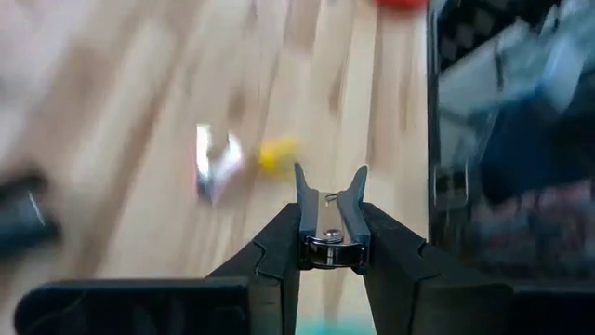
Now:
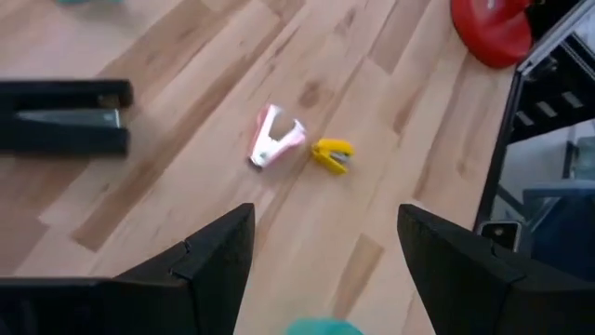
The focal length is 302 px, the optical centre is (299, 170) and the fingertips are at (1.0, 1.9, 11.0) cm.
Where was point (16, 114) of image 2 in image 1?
out of view
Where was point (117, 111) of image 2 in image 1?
[33, 199]
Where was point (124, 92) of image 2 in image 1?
[37, 185]
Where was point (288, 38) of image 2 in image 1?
[196, 54]
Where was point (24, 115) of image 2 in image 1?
out of view
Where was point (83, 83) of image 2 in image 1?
out of view
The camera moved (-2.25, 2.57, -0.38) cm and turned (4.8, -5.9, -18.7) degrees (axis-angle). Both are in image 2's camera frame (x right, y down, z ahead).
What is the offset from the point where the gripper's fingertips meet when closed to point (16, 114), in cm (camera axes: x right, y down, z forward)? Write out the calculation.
In image 1: out of view, so can't triangulate
Estimated depth ≈ 19.2 cm
Right of the camera ≈ -18.3 cm
Down from the camera ≈ -3.6 cm
From the fingertips = (right, down, depth) - fingertips = (-18.3, -3.6, 19.2) - (1.0, 1.9, 11.0) = (-19.3, -5.5, 8.2) cm
Would the fingertips close on that exact spot? no
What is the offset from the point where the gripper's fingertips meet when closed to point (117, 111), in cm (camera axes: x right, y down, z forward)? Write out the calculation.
In image 1: (33, 199)
Lens distortion: small
With the camera's turn undone = (33, 199) rotated by (-4.8, 5.9, 18.7) degrees = (84, 145)
Disparity in y = 145 - 111 = 34 px
Pixels from centre = 145 - 170 = -25 px
Depth = (focal length × move down - pixels from centre × move ahead) / disparity = (302 × 2.57 - (-25) × (-0.38)) / 34 = (776.14 - 9.5) / 34 = 766.64 / 34 = 22.5 cm
Right of the camera ≈ -13.7 cm
Down from the camera ≈ -4.5 cm
From the fingertips = (right, down, depth) - fingertips = (-13.7, -4.5, 22.5) - (1.0, 1.9, 11.0) = (-14.7, -6.4, 11.5) cm
Would the fingertips close on that exact spot? no
